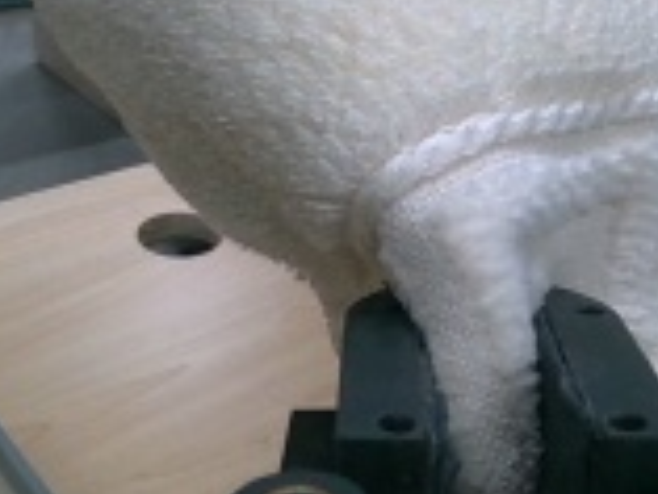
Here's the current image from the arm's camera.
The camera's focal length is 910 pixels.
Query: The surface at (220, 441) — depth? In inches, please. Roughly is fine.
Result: 16 inches.
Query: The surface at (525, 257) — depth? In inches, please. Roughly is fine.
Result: 4 inches.
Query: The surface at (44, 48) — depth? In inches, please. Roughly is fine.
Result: 86 inches.
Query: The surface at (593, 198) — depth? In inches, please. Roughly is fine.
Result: 4 inches.
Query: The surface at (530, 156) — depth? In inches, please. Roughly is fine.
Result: 4 inches.
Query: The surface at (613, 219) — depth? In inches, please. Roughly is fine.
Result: 5 inches.
